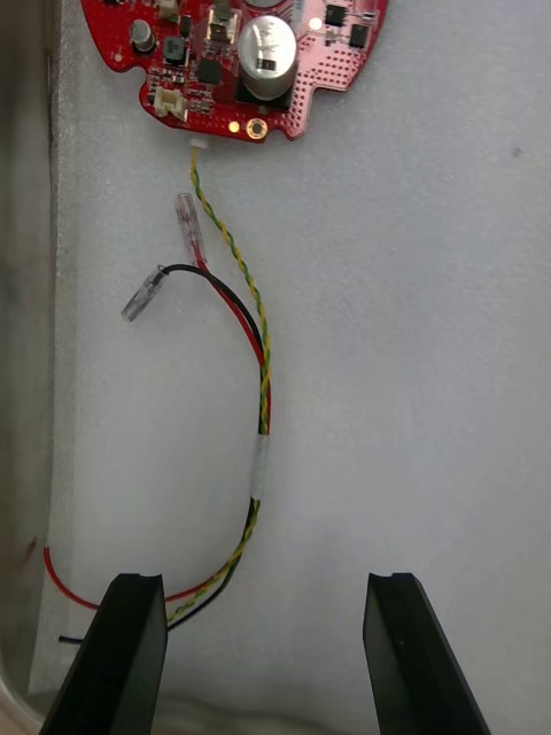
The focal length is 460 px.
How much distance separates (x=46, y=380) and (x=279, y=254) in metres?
0.097

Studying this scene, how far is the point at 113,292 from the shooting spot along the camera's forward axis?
160 millimetres

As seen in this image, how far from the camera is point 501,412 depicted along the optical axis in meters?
0.148

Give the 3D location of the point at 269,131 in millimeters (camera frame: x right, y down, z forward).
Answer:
(1, -72, 138)

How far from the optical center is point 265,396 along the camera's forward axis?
6.13 inches

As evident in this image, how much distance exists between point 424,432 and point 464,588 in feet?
0.194

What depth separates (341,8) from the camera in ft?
0.429

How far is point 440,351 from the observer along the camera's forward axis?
5.80 inches

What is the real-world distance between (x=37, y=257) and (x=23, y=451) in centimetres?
6.9

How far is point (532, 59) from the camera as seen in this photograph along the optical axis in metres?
0.129

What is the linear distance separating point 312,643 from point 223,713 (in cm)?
4.5

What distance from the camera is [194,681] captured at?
0.179m

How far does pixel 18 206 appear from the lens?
14.6 cm

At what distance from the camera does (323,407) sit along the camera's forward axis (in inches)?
6.14

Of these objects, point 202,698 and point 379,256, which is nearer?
point 379,256

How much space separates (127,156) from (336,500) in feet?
0.453

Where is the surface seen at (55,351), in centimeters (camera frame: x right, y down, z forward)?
(-7.8, -0.6, 16.7)

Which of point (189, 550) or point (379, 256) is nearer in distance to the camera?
point (379, 256)

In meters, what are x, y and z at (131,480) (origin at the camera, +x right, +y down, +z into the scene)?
(-0.051, 0.043, 0.171)

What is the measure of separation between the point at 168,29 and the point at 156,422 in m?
0.125
